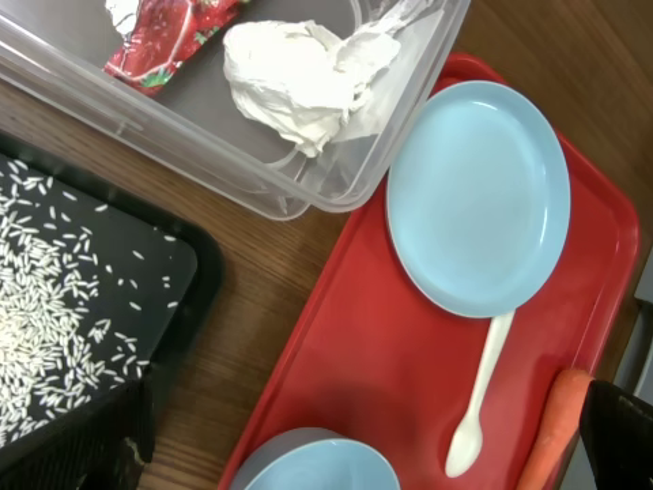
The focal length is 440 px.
(1) Which side of the orange carrot needs a block so the white tissue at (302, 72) can't slide sideways into it, right or left, from the camera's view?
Solution: left
(2) From the camera's view, which side of the red printed wrapper should you push, left or right, to slide it away from the orange carrot?
Solution: right
(3) With sorted(objs, key=lambda o: -o.x), would the red printed wrapper appear after or before a detection at the image's centre column?
Solution: after
(4) Suppose a haze effect is added that grows stronger toward the bottom of the picture; which of the red printed wrapper or the orange carrot looks hazier?
Solution: the orange carrot
(5) If the camera focused exactly on the orange carrot, would the white tissue be blurred because it lies in front of the focus or behind the focus?
Solution: in front of the focus
(6) Stretching a string straight from the camera to each, which of the orange carrot or the white tissue needs more string?
Solution: the orange carrot
